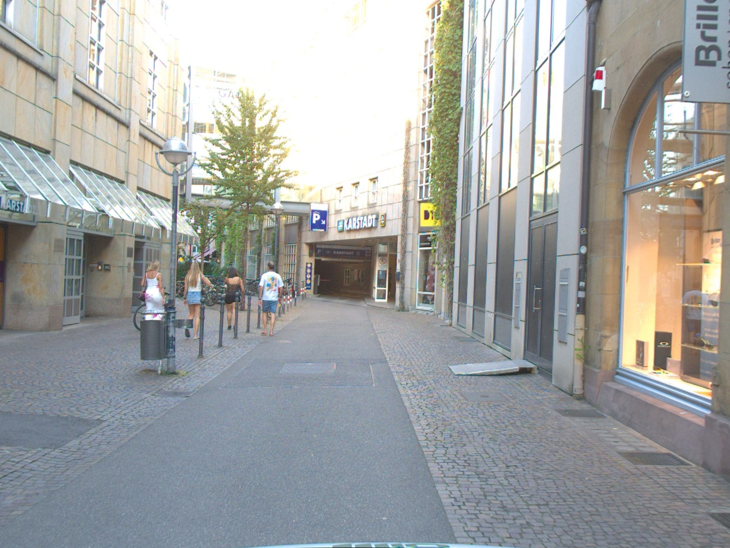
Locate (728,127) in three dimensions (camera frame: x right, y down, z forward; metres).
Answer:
(2.71, -1.04, 5.55)

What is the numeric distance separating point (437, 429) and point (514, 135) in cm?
864

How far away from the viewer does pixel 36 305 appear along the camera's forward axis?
1647 centimetres

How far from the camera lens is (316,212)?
41.9 m

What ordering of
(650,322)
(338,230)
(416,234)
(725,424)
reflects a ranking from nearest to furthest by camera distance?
(725,424), (650,322), (416,234), (338,230)

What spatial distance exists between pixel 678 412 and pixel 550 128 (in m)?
5.76

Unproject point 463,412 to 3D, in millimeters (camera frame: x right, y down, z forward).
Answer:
(1115, 1482, 8333)

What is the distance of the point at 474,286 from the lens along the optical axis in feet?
61.5

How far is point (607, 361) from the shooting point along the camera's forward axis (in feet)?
29.4

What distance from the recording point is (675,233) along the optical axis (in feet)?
30.6

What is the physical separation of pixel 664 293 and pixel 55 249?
42.6 feet

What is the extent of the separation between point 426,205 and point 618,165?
17.7m

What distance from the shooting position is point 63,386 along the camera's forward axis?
9.65m

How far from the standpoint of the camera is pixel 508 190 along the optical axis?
15.0 meters

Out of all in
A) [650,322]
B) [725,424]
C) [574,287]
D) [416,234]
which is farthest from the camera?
[416,234]

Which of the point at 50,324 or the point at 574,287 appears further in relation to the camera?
the point at 50,324

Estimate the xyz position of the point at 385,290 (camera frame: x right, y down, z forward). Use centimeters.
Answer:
(132, 102, 4711)

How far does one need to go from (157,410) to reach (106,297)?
14.2 metres

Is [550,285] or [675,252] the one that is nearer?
[675,252]

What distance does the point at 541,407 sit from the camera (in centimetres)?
869

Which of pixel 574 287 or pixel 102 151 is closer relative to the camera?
pixel 574 287

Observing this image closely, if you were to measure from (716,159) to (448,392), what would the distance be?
4378 millimetres

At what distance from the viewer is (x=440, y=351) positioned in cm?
1464
